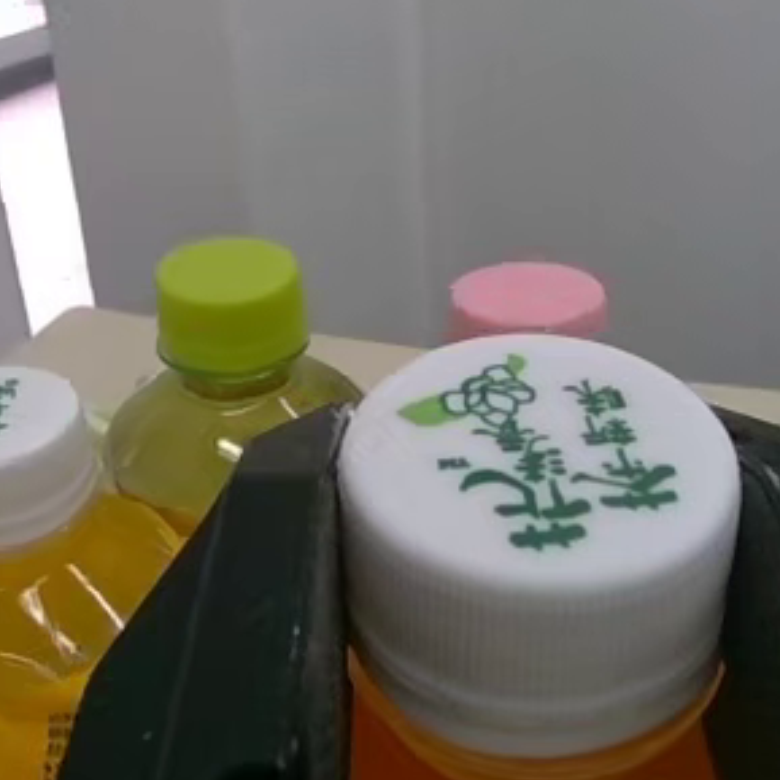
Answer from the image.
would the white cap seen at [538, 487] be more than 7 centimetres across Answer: no
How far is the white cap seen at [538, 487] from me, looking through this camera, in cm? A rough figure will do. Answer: approx. 8 centimetres
